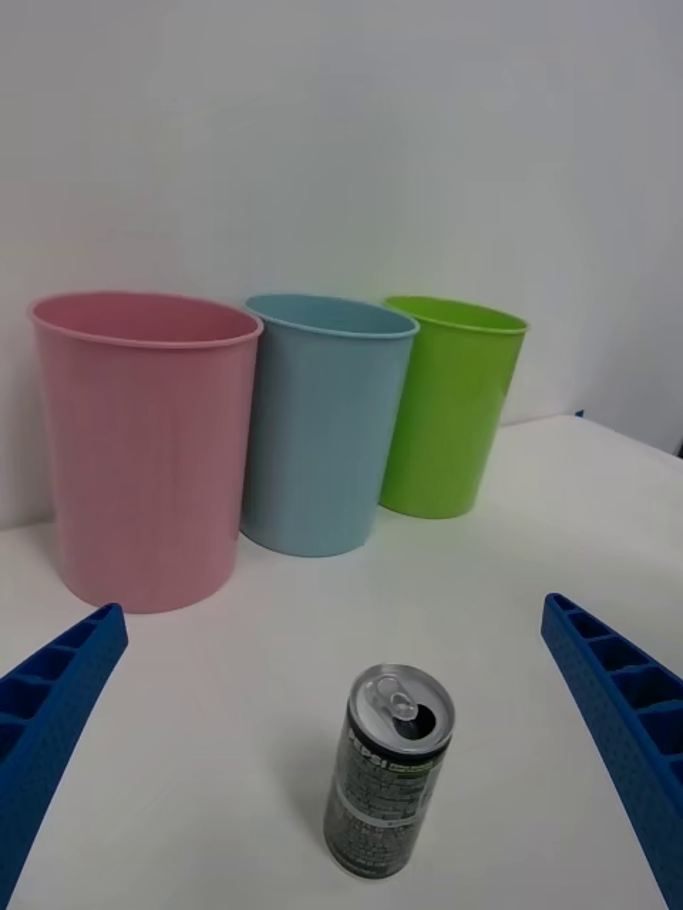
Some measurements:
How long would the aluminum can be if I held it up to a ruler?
around 11.3 cm
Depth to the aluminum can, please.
around 25.7 cm
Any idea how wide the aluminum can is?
around 4.9 cm
